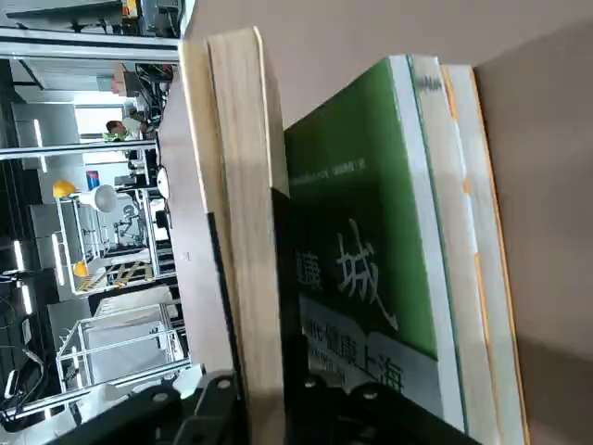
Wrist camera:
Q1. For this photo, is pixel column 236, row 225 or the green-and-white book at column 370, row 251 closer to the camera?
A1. pixel column 236, row 225

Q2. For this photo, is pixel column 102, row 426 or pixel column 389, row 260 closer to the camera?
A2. pixel column 102, row 426

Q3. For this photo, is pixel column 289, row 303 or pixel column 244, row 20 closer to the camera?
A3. pixel column 289, row 303

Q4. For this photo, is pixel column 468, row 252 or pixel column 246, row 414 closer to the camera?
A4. pixel column 246, row 414

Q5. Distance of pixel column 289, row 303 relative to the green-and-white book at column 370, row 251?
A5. 5.0 cm

